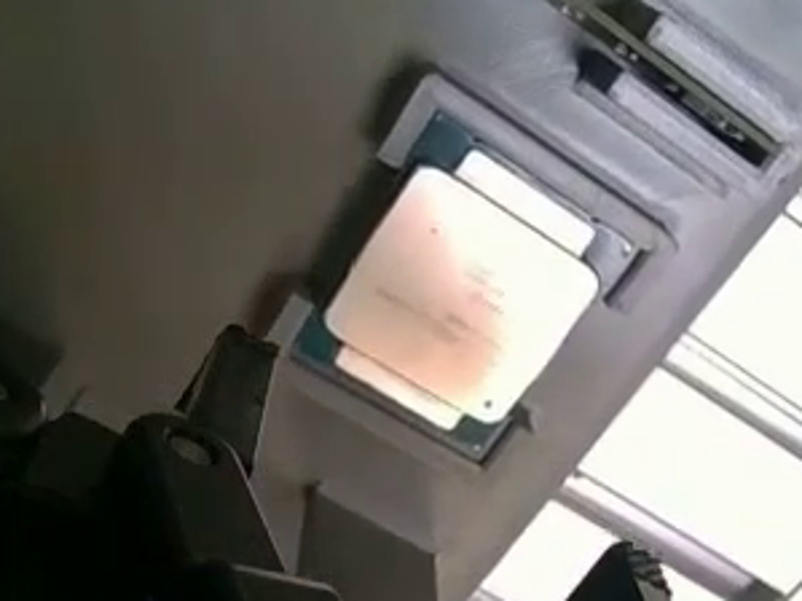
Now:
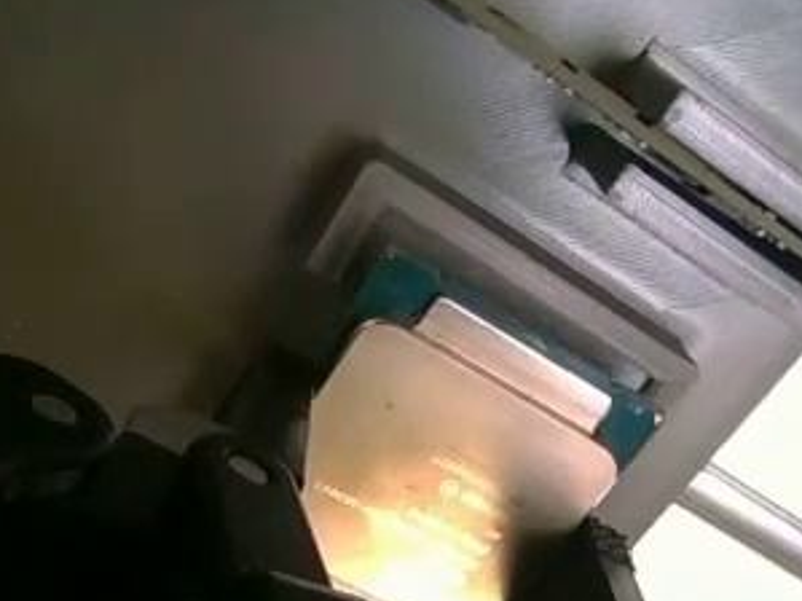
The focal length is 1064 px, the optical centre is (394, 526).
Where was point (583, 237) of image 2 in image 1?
[589, 141]
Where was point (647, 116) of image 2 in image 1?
[636, 33]
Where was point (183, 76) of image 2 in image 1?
[282, 10]
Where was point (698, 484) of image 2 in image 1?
[681, 354]
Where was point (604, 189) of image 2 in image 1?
[605, 93]
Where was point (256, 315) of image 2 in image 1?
[330, 204]
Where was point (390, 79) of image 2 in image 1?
[440, 13]
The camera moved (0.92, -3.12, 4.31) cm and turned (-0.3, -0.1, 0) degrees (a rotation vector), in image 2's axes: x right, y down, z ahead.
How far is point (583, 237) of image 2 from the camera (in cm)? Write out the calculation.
Same point in image 1: (589, 141)
Lens distortion: small
With the camera's turn undone = (589, 141) rotated by (0.3, 0.1, 0) degrees = (591, 135)
Shift in y = 135 − 237 = -102 px
Pixels from centre = 135 − 526 = -391 px
Depth = (focal length × move down − pixels from centre × move ahead) ÷ shift = (1064 × (-3.12) − (-391) × 4.31) ÷ (-102) = (-3319.68 − (-1685.21)) ÷ (-102) = -1634.47 ÷ (-102) = 16.0 cm
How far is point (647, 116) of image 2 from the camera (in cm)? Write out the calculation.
Same point in image 1: (636, 33)
Lens distortion: small
With the camera's turn undone = (636, 33) rotated by (0.3, 0.1, 0) degrees = (639, 26)
Shift in y = 26 − 116 = -90 px
Pixels from centre = 26 − 526 = -500 px
Depth = (focal length × move down − pixels from centre × move ahead) ÷ shift = (1064 × (-3.12) − (-500) × 4.31) ÷ (-90) = (-3319.68 − (-2155)) ÷ (-90) = -1164.68 ÷ (-90) = 12.9 cm
